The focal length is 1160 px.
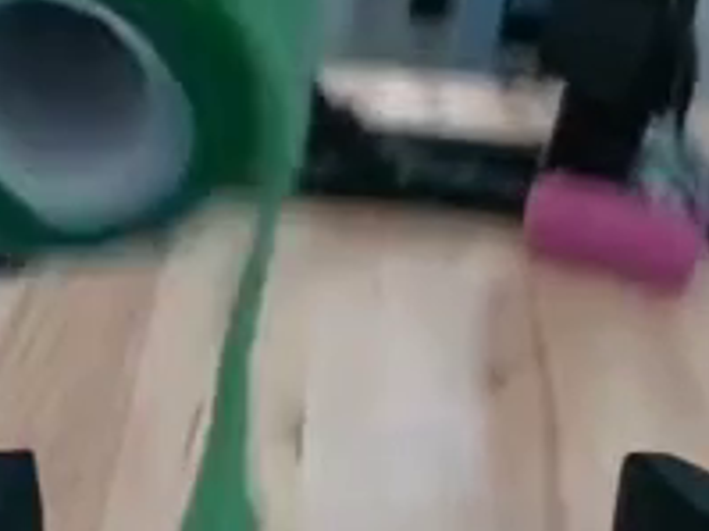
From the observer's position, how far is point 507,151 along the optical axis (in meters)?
0.797

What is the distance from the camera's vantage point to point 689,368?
2.166 ft

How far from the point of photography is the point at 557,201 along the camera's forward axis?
0.715 meters

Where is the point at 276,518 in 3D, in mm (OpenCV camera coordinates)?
(-38, 118, 533)

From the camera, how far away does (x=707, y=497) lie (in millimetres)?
95

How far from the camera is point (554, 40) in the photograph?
0.692 metres

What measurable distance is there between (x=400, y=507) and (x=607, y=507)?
101mm

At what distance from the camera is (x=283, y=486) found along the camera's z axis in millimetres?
548

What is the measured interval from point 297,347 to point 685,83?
0.279 metres

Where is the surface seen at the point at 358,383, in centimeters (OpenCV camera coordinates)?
(0.0, 6.3, 61.7)

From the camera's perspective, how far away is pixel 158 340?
0.623 m

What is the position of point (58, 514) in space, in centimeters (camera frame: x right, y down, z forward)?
(-13.6, 11.4, 51.5)

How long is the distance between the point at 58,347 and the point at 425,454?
202 mm

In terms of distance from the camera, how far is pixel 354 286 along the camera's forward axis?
684 millimetres

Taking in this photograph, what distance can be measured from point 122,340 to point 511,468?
21.5cm

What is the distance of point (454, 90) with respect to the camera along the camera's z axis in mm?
880
